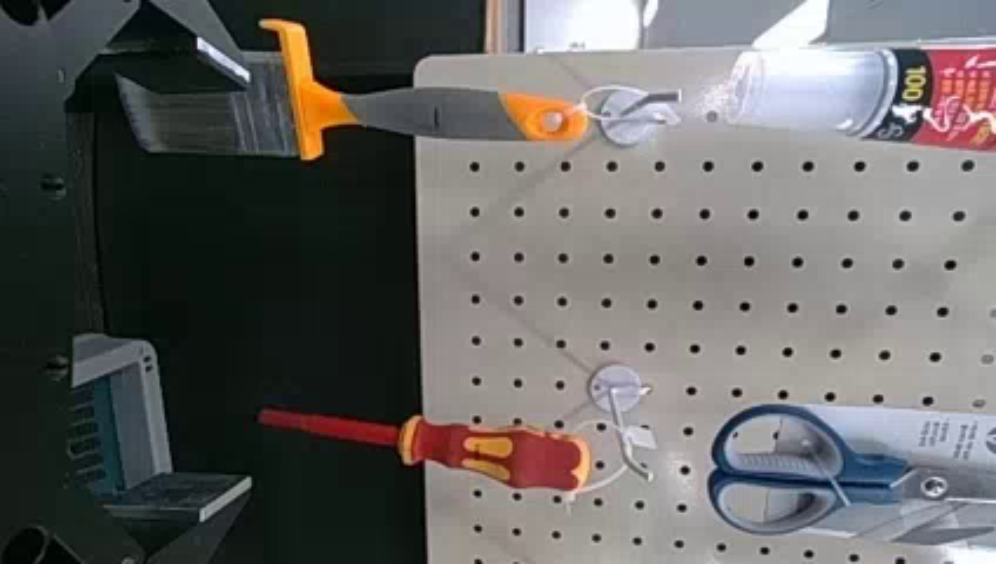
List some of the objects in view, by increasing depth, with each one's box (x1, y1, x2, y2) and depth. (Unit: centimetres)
1. blue handled scissors: [709, 404, 996, 536], 24.2 cm
2. orange and gray paintbrush: [117, 19, 587, 160], 25.0 cm
3. red and yellow screwdriver: [258, 409, 592, 491], 25.9 cm
4. beige pegboard: [416, 49, 996, 564], 31.9 cm

